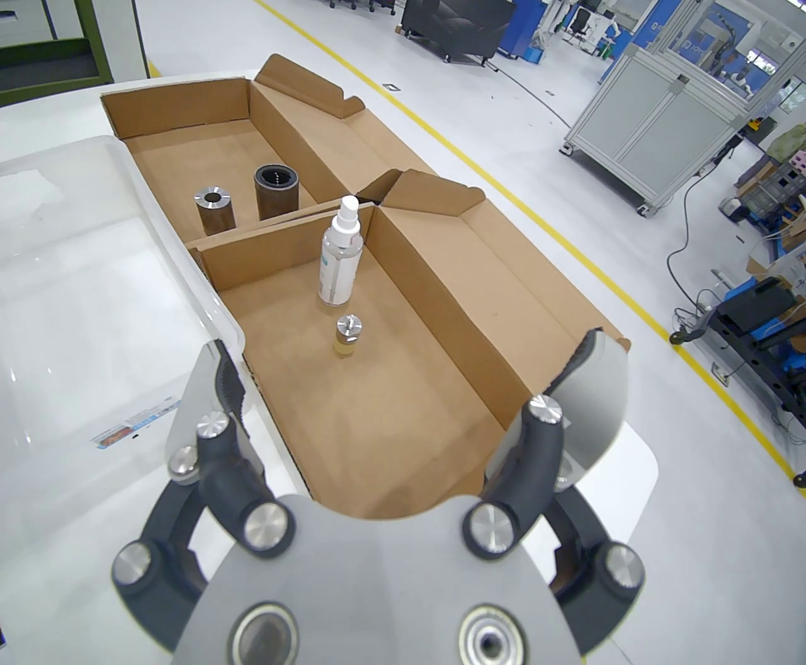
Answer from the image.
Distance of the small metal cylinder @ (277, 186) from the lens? 35.4 cm.
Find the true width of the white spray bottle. 3.9 cm.
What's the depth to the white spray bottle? 29.0 cm.
